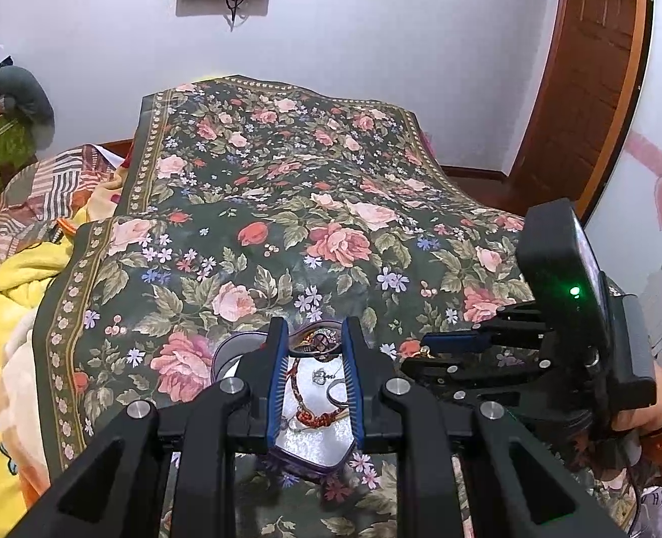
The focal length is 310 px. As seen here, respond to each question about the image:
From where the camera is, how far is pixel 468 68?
1446 mm

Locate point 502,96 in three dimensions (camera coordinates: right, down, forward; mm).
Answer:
(1202, -1155, 1643)

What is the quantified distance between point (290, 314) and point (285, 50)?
140.8cm

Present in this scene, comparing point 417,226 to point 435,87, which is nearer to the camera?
point 417,226

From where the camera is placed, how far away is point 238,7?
94.5cm

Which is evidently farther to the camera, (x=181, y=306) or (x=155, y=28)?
(x=155, y=28)

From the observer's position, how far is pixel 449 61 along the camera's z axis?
4.580 feet

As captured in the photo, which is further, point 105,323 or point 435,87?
point 435,87

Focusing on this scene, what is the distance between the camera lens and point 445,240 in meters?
0.308

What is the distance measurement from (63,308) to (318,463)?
241 mm

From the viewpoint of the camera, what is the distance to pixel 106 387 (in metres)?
0.159

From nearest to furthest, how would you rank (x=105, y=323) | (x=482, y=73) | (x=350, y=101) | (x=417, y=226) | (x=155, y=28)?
(x=105, y=323) → (x=417, y=226) → (x=350, y=101) → (x=155, y=28) → (x=482, y=73)

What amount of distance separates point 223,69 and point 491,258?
139.8cm

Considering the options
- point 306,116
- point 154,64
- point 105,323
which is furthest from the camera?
point 154,64

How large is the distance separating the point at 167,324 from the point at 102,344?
56mm

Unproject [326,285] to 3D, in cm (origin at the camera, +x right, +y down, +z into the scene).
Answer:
(-0.3, 1.4, 25.1)

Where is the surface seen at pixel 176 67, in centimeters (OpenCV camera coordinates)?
(-69.6, -90.5, 105.4)

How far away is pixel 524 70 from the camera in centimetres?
151.7

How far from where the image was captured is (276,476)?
151 mm

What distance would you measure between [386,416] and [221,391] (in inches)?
1.75

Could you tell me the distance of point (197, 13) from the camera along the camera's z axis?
0.903m

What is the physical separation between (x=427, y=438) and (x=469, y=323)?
8.98 inches

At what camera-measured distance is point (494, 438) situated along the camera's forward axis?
0.194 ft
